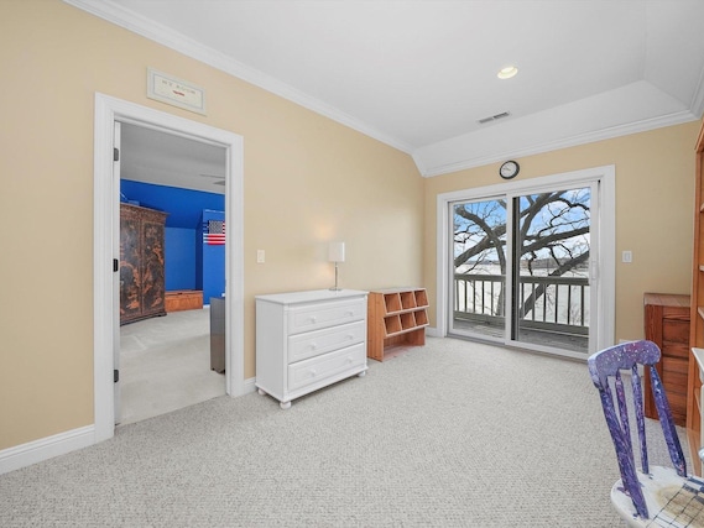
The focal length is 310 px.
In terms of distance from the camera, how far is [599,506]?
1.41 metres

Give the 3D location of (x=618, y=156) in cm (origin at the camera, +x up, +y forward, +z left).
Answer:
(108, 317, -267)

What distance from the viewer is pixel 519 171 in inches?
148

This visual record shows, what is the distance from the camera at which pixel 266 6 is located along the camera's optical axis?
1.90 metres

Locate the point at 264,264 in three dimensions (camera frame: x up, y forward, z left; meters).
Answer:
(0.00, 2.65, 0.77)

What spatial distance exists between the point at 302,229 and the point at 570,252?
10.6 ft

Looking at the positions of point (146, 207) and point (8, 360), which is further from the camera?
point (146, 207)

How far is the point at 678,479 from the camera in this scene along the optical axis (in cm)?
103

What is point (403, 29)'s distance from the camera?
210cm

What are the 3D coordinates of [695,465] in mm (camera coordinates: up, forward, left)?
(-1026, 1610, -1745)

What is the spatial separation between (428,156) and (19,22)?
394 cm

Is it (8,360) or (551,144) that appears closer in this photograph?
(8,360)

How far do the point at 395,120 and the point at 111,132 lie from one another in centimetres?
269

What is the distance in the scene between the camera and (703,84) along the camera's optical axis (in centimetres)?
241

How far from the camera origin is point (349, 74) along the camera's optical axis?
2.62 m

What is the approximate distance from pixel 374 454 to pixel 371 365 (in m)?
1.48

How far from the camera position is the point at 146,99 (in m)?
2.01

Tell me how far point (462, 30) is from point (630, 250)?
266cm

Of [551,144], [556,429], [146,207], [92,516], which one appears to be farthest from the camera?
[146,207]

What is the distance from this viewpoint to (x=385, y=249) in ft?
12.9

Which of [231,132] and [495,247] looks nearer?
[231,132]

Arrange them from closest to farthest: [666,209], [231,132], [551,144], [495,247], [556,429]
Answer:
[556,429] < [231,132] < [666,209] < [551,144] < [495,247]

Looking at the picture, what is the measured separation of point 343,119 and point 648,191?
10.1 ft
